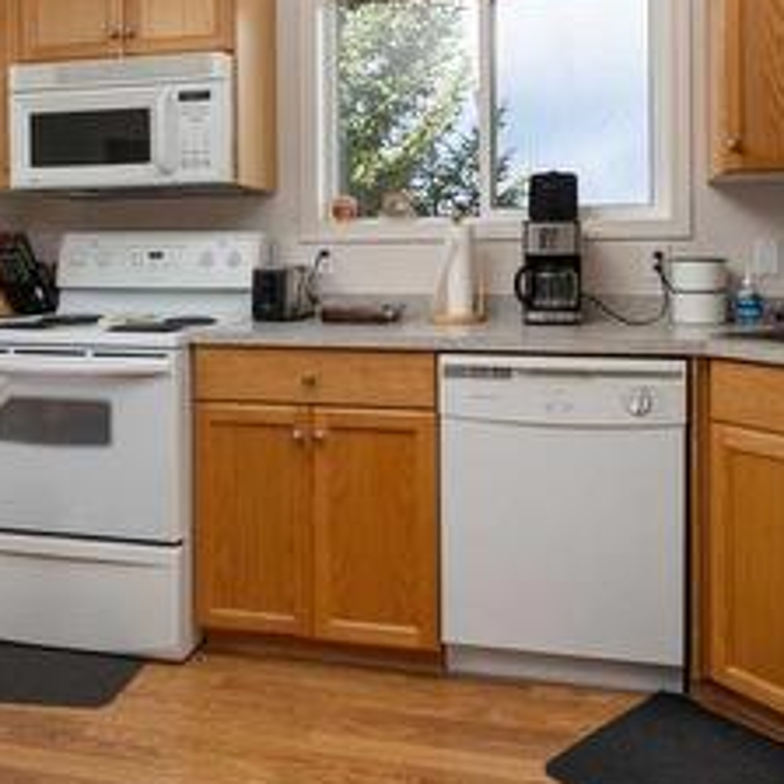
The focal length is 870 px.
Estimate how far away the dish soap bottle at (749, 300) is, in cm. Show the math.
Edges: (750, 269), (750, 325)
True size ~ 16.2 cm
Apparent size = 325 - 269 = 56 px
Distance = focal length * true size / apparent size = 870 * 16.2 / 56 = 251.7 cm
